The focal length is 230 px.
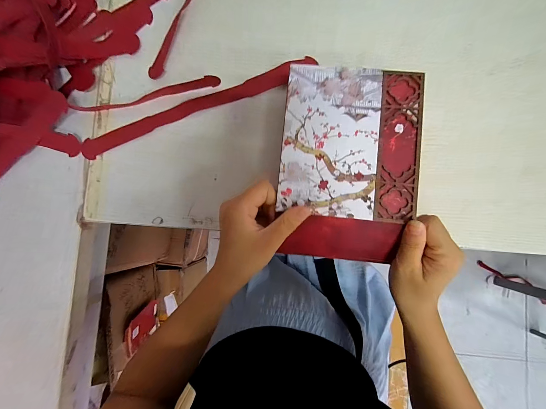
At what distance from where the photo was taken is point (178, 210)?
291 mm

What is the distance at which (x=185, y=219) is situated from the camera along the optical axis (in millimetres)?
291

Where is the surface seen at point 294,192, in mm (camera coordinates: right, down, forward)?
(21, -11, 221)

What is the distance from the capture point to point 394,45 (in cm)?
29.0

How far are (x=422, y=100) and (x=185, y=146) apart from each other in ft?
0.871

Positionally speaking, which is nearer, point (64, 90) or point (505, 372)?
point (64, 90)

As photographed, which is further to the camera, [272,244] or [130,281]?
[130,281]

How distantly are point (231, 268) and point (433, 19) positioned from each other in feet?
1.263

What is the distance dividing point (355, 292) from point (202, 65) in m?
0.409

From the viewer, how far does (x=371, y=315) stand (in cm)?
38.4

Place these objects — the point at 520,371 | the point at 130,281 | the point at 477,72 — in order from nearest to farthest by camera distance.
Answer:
the point at 477,72
the point at 130,281
the point at 520,371

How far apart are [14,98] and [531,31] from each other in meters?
0.644

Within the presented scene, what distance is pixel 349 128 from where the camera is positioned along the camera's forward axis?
224 millimetres

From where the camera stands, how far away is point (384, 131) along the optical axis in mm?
223

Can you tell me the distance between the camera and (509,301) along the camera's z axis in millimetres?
923

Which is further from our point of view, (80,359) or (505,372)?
(505,372)

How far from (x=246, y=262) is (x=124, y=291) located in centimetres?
53.9

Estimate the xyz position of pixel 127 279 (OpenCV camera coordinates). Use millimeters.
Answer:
(-384, 198, 611)

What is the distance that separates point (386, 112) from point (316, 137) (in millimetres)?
71

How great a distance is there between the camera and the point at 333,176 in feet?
0.726

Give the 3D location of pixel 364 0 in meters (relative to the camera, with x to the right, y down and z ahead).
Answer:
(0.114, -0.255, 0.290)

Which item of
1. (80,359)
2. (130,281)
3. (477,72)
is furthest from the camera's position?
(130,281)

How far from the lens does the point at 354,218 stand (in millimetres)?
218
